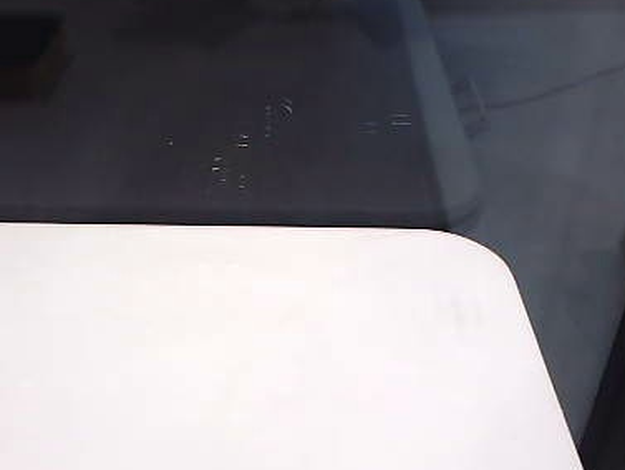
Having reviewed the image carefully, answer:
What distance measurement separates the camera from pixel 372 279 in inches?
16.09

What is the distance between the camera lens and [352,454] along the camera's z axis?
1.016 feet

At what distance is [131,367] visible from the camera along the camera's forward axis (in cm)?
34.9

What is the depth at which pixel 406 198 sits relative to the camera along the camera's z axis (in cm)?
47.3

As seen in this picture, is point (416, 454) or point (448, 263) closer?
point (416, 454)

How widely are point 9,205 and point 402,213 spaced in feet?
0.81

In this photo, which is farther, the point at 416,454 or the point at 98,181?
the point at 98,181

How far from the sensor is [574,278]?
0.51m

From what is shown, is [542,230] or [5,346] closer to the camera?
[5,346]

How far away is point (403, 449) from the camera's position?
31.3cm

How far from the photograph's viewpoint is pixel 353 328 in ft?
1.23

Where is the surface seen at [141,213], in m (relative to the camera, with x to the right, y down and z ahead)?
(-0.107, -0.014, 0.471)

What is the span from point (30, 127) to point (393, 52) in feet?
0.70

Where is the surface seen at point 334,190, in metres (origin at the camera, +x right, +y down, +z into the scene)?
(0.013, -0.028, 0.469)

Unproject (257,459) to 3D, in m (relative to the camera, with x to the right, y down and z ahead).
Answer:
(-0.022, 0.092, 0.306)

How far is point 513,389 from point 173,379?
155mm

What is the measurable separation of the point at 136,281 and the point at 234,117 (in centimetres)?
11.3

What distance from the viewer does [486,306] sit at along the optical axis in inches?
15.42

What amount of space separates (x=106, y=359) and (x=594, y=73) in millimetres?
312

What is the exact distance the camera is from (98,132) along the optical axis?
44.5 centimetres

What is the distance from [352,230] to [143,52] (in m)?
0.16
